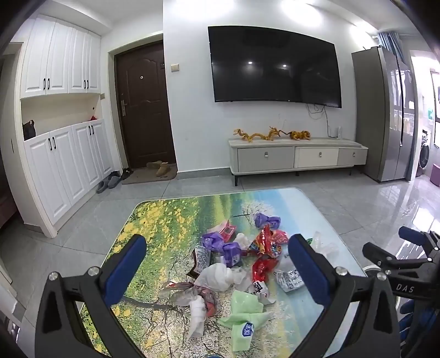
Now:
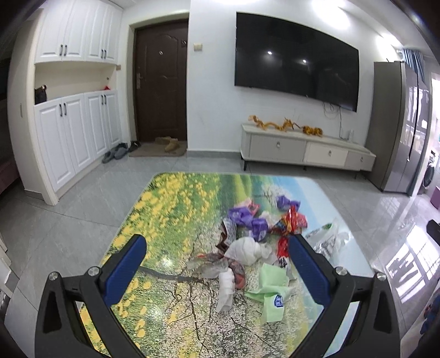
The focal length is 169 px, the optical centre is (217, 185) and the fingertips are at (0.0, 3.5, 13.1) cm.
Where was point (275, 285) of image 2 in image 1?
[246, 313]
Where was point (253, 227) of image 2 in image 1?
[224, 252]
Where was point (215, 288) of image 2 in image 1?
[188, 315]
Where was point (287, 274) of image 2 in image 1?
[260, 300]
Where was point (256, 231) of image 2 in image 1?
[228, 256]
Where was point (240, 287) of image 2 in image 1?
[211, 315]
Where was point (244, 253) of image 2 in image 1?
[216, 280]
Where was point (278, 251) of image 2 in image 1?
[252, 275]
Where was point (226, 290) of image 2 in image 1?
[196, 318]
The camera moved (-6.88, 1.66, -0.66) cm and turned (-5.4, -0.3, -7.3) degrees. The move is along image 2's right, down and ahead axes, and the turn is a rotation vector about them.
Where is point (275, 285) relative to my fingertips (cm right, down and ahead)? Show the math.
Same point in image 1: (246, 313)
Lens distortion: too large to triangulate
Estimated depth: about 20.7 cm
Right of the camera: about 8.6 cm
Down from the camera: about 14.8 cm
From the fingertips = (right, down, depth) - fingertips = (8.6, 14.8, 20.7) - (0.0, 3.5, 13.1) = (8.6, 11.3, 7.6) cm
Between the fingers? no
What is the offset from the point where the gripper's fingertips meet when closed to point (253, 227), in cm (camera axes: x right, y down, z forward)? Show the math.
Same point in image 1: (224, 252)
Lens distortion: small
Corrected for the turn = (224, 252) rotated by (5.4, 0.3, 7.3) degrees = (217, 235)
Shift in x = 217 - 253 = -36 px
Pixels from centre = 217 - 217 = 0 px
Depth = (focal length * move right - pixels from centre * move ahead) / shift = (169 * (-6.88) - 0 * (-0.66)) / (-36) = (-1162.72 - 0) / (-36) = -1162.72 / (-36) = 32.3 cm
Right of the camera: about 7.1 cm
Down from the camera: about 8.2 cm
From the fingertips = (right, down, depth) - fingertips = (7.1, 8.2, 32.3) - (0.0, 3.5, 13.1) = (7.1, 4.7, 19.2) cm
Between the fingers? no
